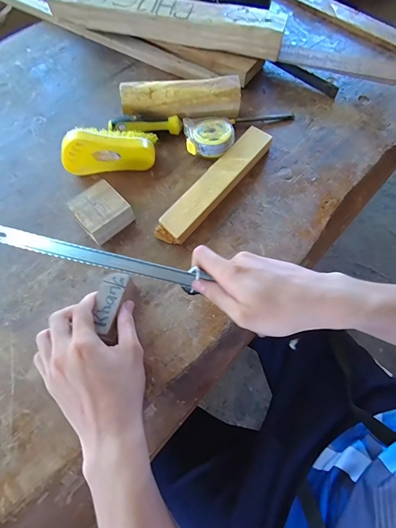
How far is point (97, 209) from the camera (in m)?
0.384
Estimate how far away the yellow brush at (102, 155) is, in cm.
42.9
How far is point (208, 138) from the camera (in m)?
0.441
